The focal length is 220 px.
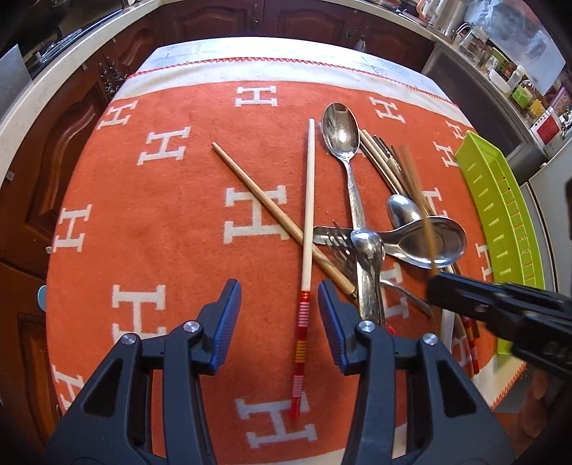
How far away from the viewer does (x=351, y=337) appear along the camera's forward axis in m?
0.071

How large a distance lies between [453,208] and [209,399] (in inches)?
11.12

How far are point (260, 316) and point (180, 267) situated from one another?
6.2 centimetres

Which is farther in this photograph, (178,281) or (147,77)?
(147,77)

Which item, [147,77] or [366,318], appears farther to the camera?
[147,77]

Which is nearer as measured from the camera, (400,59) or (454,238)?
(454,238)

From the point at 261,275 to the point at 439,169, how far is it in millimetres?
240

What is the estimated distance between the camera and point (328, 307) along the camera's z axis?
9.4 centimetres

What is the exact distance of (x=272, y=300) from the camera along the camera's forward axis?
0.134 m

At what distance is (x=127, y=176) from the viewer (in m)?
0.156

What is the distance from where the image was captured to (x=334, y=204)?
0.551ft

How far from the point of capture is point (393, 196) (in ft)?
0.576

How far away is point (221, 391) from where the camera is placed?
105mm

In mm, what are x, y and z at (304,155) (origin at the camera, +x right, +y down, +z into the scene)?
(21, -60, 184)

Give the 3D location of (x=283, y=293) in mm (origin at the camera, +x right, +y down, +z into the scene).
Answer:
(2, 44, 136)

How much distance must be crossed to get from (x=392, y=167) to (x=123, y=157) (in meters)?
0.258

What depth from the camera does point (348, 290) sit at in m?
0.137

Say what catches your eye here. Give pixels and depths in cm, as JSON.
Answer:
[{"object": "plain wooden chopstick", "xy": [270, 205], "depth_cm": 15.6}, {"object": "ladle", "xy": [435, 243], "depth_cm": 13.7}, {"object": "white chopstick", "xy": [307, 229], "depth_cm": 14.9}, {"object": "orange cloth", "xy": [150, 229], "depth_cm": 14.1}]
